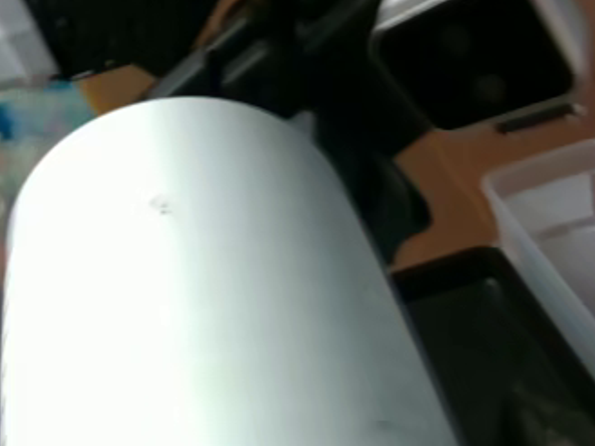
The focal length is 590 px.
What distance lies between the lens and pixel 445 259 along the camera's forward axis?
647 millimetres

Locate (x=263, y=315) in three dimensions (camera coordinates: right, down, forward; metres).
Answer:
(-0.005, 0.012, 0.074)

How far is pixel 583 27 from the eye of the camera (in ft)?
0.542

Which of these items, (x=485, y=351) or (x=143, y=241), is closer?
(x=143, y=241)

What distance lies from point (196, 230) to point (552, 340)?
1.684ft

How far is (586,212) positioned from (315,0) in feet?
1.738

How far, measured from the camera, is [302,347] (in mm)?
75

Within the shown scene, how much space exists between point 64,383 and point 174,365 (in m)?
0.016

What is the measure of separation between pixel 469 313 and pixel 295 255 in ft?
1.875

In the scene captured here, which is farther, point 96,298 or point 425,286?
point 425,286

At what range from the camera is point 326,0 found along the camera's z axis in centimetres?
22.2

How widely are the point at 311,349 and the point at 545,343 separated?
1.738ft

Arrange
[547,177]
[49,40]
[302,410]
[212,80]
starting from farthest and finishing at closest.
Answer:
1. [547,177]
2. [49,40]
3. [212,80]
4. [302,410]

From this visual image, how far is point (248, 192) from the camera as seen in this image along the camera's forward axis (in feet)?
0.292

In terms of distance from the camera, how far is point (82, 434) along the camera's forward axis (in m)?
0.068

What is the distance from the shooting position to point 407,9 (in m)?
0.161

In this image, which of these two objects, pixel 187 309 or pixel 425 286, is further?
pixel 425 286

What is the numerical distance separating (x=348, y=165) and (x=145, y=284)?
108mm

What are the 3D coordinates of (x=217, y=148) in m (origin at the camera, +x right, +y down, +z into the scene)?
(-0.013, -0.012, 0.096)

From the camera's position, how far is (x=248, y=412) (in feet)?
0.221

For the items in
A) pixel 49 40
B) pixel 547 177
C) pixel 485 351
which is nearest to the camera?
pixel 49 40

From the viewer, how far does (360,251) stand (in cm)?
9.8

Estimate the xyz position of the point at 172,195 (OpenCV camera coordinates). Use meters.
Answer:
(-0.018, -0.004, 0.085)
